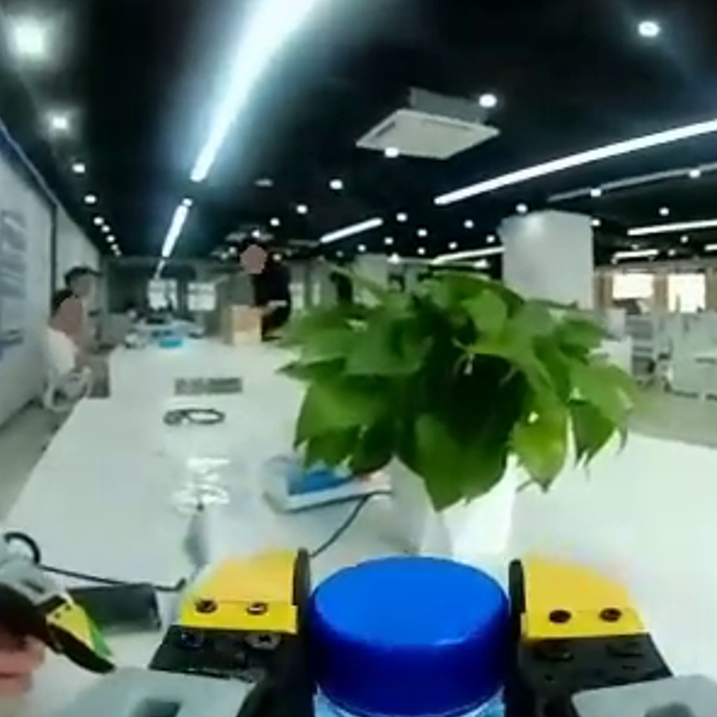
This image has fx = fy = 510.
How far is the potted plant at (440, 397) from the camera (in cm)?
48.4
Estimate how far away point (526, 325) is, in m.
0.451
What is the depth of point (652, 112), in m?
3.489
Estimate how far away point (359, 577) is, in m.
0.095
